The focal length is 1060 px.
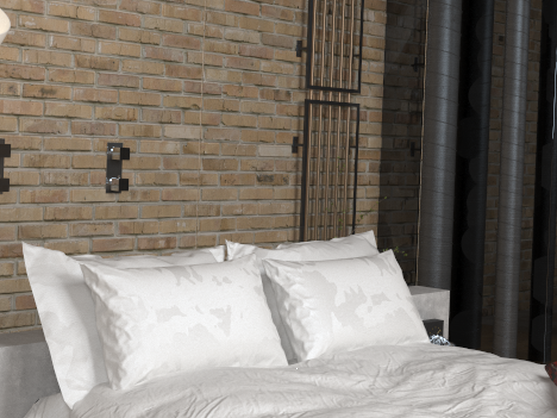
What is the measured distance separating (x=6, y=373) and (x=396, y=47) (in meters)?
2.46

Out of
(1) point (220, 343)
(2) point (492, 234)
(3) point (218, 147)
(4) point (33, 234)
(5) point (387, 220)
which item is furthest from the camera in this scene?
(2) point (492, 234)

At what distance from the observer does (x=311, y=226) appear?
4.71 meters

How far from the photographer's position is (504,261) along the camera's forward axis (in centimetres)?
564

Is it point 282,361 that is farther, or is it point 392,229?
point 392,229

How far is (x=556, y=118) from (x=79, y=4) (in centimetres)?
290

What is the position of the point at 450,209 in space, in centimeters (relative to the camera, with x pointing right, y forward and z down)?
(99, 600, 0)

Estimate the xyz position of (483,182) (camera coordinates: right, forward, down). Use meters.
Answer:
(1.18, 6.02, -0.15)

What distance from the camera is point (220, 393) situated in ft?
10.6

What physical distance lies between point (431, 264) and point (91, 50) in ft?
9.10

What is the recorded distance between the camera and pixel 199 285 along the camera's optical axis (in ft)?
11.7

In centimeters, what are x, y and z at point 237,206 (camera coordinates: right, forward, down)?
(-17, 440, -1)

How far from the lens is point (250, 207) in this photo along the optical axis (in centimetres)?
445

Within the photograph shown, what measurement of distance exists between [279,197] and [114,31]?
1058 millimetres

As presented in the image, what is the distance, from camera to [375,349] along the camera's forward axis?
3.95 m

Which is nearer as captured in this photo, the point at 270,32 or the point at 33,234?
the point at 33,234

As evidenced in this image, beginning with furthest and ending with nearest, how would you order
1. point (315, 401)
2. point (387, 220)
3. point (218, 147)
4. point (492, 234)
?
point (492, 234) > point (387, 220) > point (218, 147) > point (315, 401)

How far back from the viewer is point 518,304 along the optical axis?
5.69 m

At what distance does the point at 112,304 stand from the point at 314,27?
1.80 meters

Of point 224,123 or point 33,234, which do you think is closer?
point 33,234

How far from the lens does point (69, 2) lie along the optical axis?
379cm

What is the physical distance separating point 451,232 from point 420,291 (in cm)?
106

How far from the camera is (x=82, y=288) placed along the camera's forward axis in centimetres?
350
